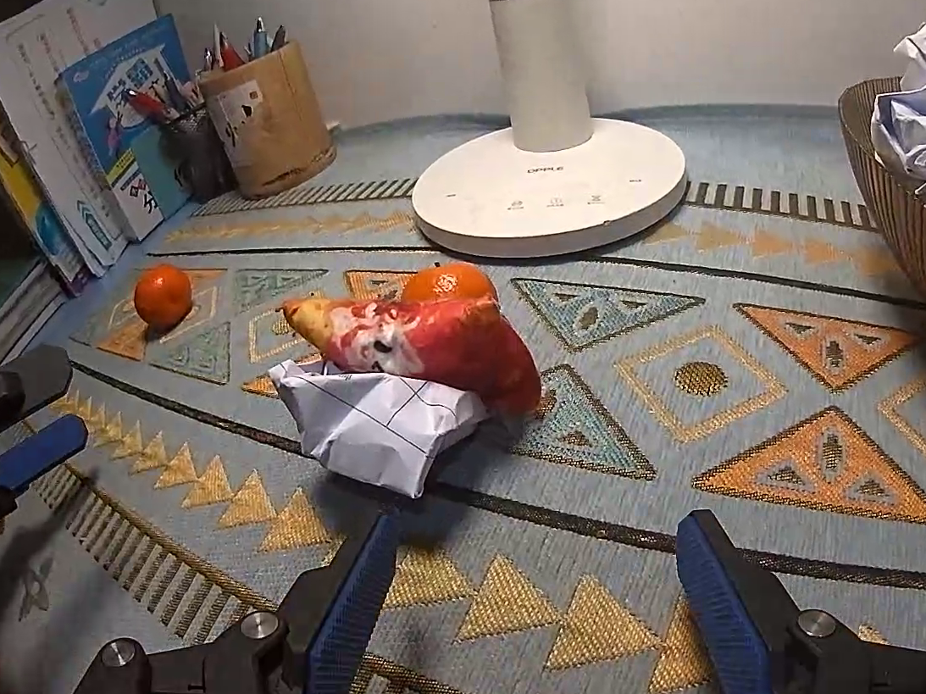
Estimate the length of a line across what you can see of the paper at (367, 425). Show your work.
True size ≈ 3.1 cm
Endpoints: (352, 478), (383, 374)
Size in the image = √((383 - 352)² + (478 - 374)²) = 109 px
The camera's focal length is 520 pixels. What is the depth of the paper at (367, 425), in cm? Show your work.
Depth = focal length · true size / size in the image = 520 · 3.1 / 109 = 14.8 cm
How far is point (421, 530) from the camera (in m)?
0.159
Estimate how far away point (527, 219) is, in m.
0.241
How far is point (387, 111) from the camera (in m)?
0.399
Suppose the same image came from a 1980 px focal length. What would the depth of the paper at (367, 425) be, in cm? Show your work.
Depth = focal length · true size / size in the image = 1980 · 3.1 / 109 = 56.3 cm
